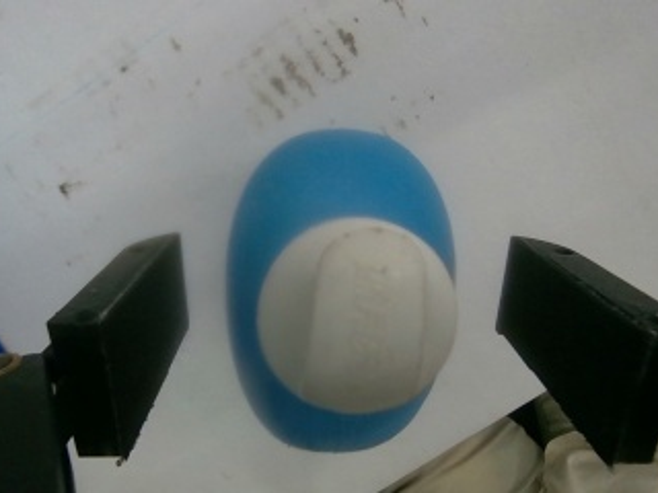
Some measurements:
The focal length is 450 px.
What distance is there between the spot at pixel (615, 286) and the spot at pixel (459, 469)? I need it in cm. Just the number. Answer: 38
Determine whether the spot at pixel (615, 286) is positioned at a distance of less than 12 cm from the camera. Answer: yes
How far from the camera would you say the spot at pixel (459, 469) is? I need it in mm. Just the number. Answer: 402
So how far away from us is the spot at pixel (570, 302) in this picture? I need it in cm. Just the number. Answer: 8
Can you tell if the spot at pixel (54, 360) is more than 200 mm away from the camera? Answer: no
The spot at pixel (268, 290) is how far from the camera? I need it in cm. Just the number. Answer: 7
